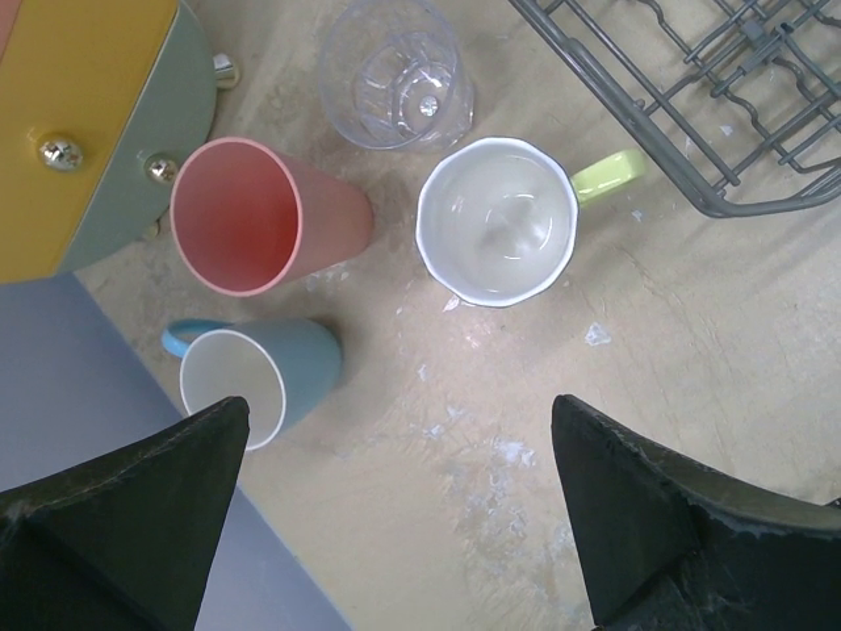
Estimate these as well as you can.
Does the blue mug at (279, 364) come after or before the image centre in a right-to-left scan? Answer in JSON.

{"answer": "after"}

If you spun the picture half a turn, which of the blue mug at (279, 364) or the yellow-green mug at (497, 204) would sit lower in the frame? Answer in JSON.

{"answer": "the yellow-green mug"}

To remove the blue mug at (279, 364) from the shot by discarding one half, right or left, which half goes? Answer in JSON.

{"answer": "left"}

